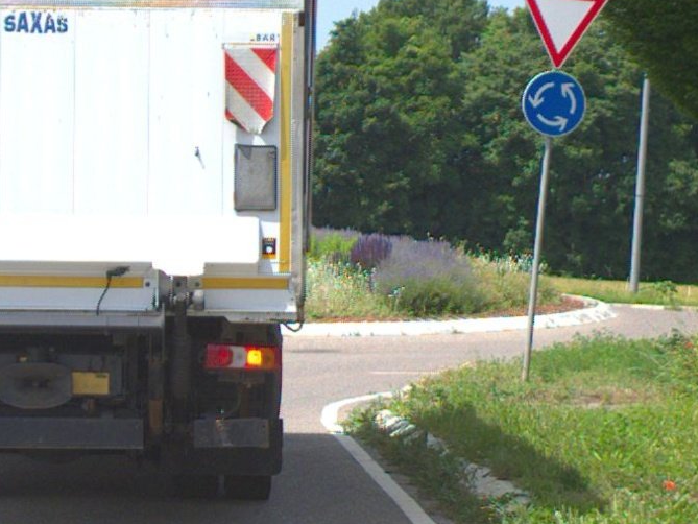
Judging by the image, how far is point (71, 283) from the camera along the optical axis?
16503 millimetres

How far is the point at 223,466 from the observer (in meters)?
18.8

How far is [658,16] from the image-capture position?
3369cm

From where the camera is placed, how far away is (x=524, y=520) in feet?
59.1

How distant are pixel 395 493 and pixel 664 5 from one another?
14478mm

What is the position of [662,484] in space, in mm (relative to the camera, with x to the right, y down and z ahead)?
(1664, 1176, 19094)

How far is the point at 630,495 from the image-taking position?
61.0ft

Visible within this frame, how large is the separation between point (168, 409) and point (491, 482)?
3.79 m

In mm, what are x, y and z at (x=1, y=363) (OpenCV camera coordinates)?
(-1639, 476, 16802)

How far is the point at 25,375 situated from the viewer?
16.8 m

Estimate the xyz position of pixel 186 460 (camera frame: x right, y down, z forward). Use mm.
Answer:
(-866, 1052, 19055)

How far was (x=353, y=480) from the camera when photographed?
2109cm

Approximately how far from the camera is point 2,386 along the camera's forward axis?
1680cm

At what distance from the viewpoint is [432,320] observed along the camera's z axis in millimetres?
45377
